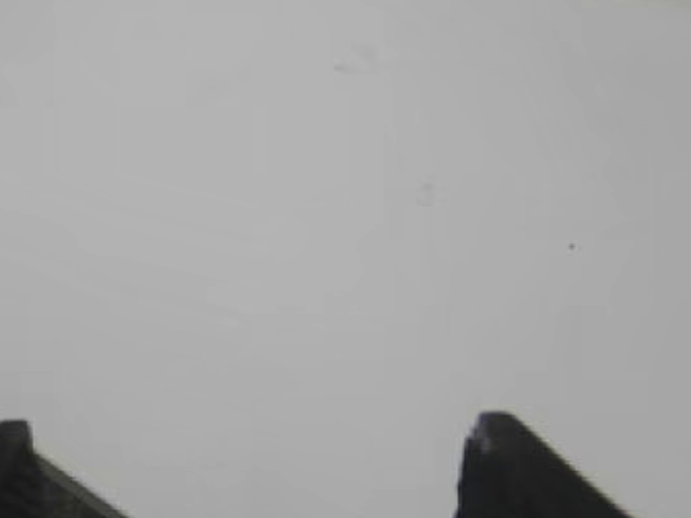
Which sits closer to the camera, the spot at (135, 322) or the spot at (401, 135), in this frame? Answer in JSON. Answer: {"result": "spot at (135, 322)"}
What's the range from the camera to the spot at (89, 95)? (Unit: inches) Answer in JSON. Answer: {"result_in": 18.3}
Depth to the spot at (555, 401), please. (Unit: inches) Answer in JSON. Answer: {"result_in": 15.2}
What depth does the camera see the spot at (50, 168) at? (Unit: inches) Answer in JSON. Answer: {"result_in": 17.2}
Quick sanity check: the spot at (527, 368) more than 22 inches out from the camera? Answer in JSON. Answer: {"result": false}
How far is the spot at (432, 195) from where the picture was taken? (Unit: inches) Answer in JSON. Answer: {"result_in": 17.5}
